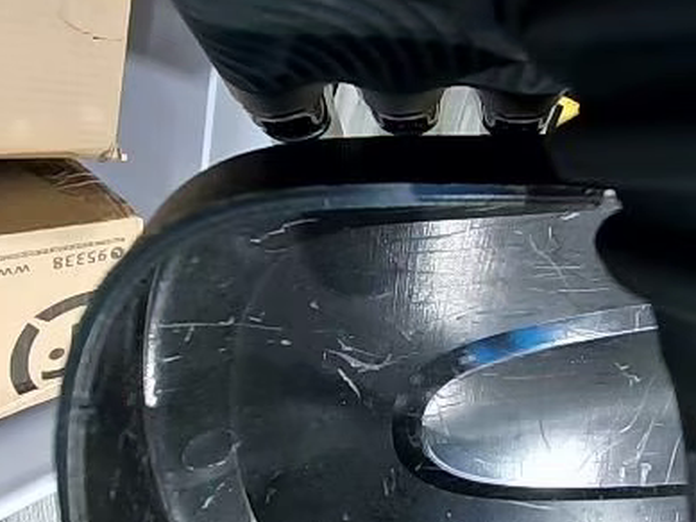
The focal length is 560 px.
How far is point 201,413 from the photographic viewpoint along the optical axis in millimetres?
142

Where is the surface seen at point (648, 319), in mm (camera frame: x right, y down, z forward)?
(77, 14, 134)

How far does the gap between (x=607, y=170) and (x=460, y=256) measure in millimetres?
77

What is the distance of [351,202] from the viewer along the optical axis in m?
0.087

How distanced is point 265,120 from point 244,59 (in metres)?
0.031

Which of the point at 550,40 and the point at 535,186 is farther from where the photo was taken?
the point at 535,186

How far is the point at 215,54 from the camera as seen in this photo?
93 millimetres

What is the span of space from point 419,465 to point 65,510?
92mm

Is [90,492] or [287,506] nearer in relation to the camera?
[90,492]

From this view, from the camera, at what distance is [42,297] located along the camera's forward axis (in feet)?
1.521

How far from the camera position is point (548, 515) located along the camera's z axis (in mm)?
165

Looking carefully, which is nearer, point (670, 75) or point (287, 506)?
point (670, 75)

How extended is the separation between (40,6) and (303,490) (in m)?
0.422

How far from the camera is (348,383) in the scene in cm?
14.6

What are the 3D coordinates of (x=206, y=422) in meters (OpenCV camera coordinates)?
(-0.035, 0.041, 0.144)

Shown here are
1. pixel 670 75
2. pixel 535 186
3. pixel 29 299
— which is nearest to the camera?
pixel 670 75

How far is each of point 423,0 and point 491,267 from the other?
77mm

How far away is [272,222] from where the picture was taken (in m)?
0.120

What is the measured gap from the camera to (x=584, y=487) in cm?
16.2

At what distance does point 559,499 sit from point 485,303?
0.255 ft

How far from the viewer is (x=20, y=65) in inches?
18.07

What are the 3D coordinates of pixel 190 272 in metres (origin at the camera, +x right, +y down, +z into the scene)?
(-0.030, 0.003, 0.117)

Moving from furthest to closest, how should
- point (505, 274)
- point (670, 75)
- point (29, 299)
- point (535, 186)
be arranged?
point (29, 299), point (505, 274), point (535, 186), point (670, 75)
